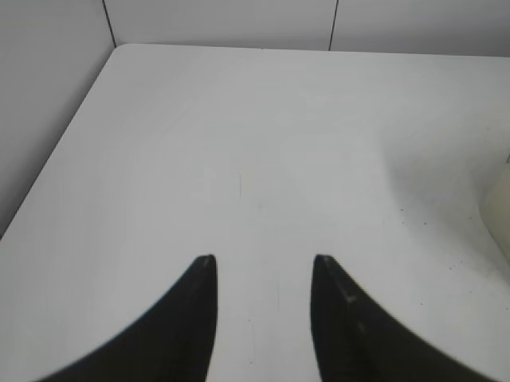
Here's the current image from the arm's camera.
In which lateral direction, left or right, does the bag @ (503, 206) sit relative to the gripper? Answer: Right
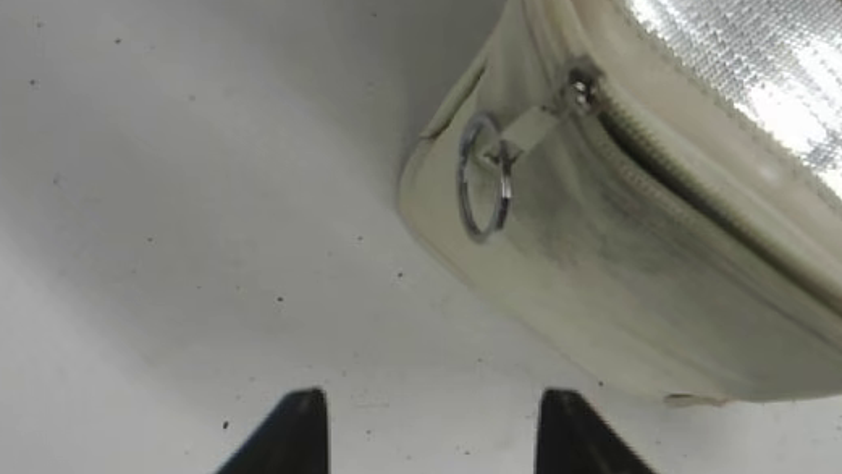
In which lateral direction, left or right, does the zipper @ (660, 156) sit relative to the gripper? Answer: Right
